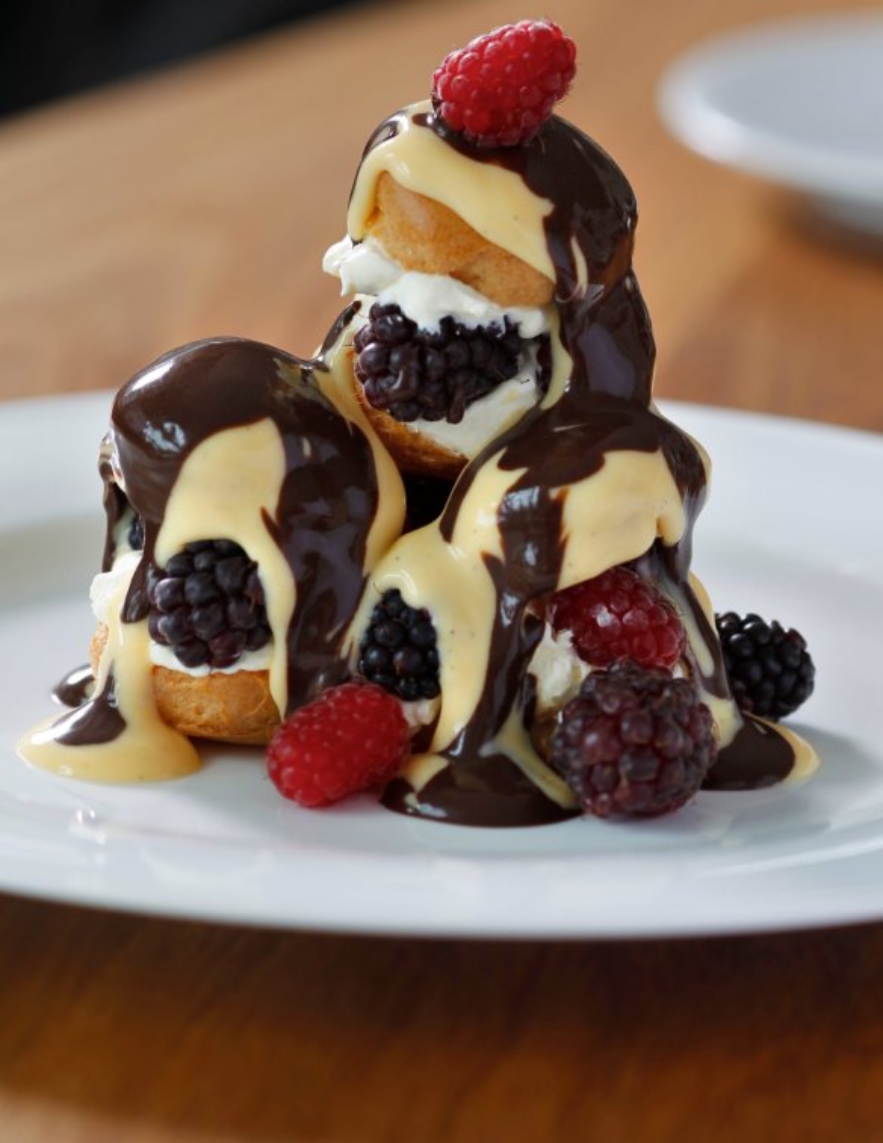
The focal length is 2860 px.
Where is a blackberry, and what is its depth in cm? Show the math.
Position in the image: (437, 363)
Edges: (356, 365), (549, 362)
Apparent size = √((549 − 356)² + (365 − 362)²) = 193 px
Actual size ≈ 3.1 cm
Depth = focal length × actual size / apparent size = 2860 × 3.1 / 193 = 45.9 cm
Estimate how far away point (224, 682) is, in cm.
47.2
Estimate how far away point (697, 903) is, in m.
0.400
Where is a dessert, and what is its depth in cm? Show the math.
Position in the image: (427, 505)
Edges: (348, 789), (560, 34)
Apparent size = √((560 − 348)² + (789 − 34)²) = 784 px
Actual size ≈ 12.7 cm
Depth = focal length × actual size / apparent size = 2860 × 12.7 / 784 = 46.3 cm
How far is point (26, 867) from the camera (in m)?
0.407
